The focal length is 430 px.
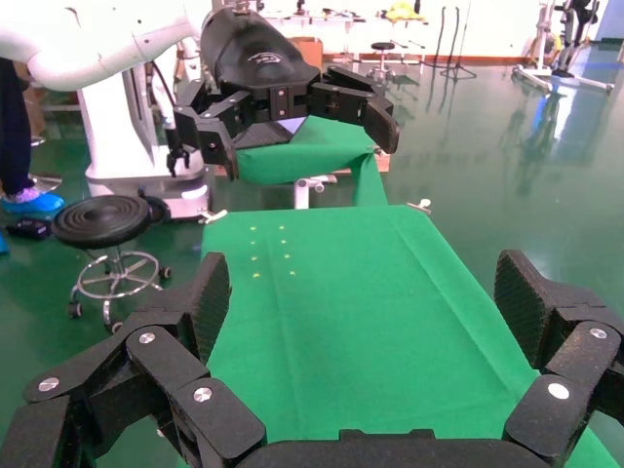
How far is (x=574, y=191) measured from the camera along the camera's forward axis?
8.316 feet

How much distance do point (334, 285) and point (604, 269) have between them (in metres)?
1.69

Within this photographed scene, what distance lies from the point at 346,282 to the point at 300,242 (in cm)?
17.9

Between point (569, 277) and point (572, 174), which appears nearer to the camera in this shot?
point (569, 277)

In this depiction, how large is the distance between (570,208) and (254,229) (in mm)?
2115

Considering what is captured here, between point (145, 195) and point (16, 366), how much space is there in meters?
0.90

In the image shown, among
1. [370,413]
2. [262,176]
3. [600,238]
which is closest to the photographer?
[370,413]

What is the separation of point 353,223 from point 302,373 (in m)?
0.48

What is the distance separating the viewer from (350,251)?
97.0 centimetres

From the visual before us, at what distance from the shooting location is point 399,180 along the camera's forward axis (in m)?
2.69

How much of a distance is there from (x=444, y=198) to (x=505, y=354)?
1901 millimetres

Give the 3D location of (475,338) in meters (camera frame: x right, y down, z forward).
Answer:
(0.290, 0.186, 0.734)

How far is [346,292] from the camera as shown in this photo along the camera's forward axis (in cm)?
84.8

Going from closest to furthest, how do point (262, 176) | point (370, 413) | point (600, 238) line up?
point (370, 413), point (262, 176), point (600, 238)

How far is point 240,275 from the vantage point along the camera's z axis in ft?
2.94

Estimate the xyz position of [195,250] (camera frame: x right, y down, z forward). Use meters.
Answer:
(-0.523, 0.073, 1.951)

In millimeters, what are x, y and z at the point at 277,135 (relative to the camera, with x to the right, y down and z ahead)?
(-125, -364, 1580)

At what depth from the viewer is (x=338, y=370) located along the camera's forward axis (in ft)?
2.23

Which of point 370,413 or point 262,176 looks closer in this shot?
point 370,413

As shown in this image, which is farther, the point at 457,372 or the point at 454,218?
the point at 454,218

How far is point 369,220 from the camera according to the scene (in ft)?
3.55

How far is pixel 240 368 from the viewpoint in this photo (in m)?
0.69

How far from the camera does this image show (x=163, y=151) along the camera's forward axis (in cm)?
208.7
